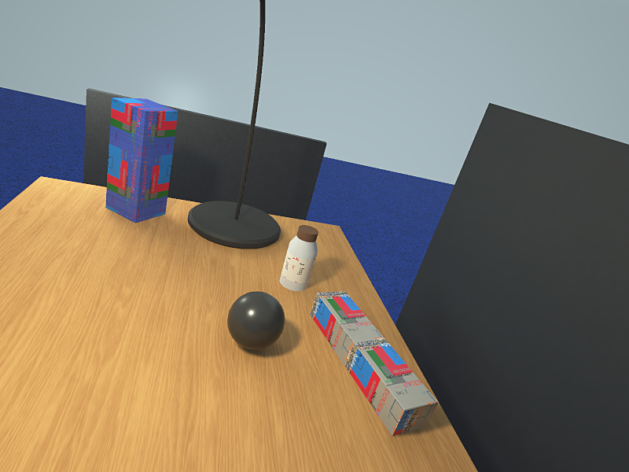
Point [366, 349] lies at roughly 0.475 m from the camera.
The z-distance from the camera to the box at [139, 157] is 0.632 m.
The estimated distance from the box at [139, 157] to the bottle at [299, 259] is 0.295 m.
Measured from the camera, the bottle at [299, 259] is 0.596 m away.
Measured from the camera, the closer of point [182, 116] and point [361, 337] is point [361, 337].
